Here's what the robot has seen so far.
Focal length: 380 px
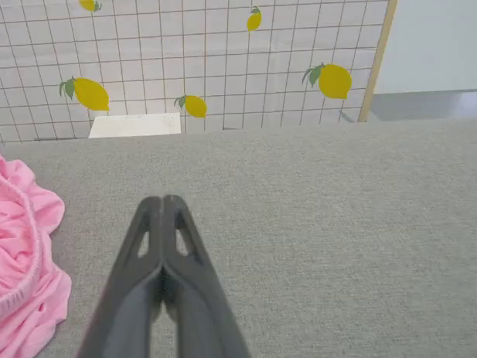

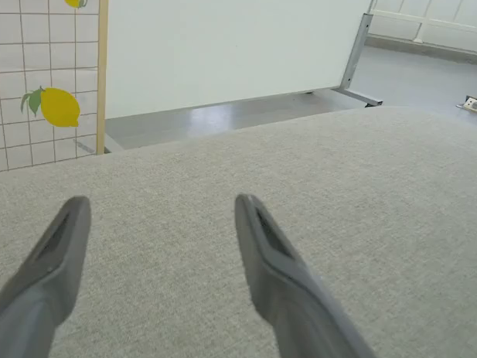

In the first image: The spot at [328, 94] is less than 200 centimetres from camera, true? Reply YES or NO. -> YES.
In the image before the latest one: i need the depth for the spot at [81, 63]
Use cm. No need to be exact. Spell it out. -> Eighty-three centimetres.
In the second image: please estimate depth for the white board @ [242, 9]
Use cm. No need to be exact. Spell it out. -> One hundred thirteen centimetres.
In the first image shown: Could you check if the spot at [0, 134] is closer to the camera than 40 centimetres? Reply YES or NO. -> NO.
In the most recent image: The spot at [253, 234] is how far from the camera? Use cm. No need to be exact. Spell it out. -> Ten centimetres.
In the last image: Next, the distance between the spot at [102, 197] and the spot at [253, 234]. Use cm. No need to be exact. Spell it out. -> Sixteen centimetres.
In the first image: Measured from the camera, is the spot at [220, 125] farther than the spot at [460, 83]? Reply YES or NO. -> NO.
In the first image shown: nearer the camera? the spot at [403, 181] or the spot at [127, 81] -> The spot at [403, 181].
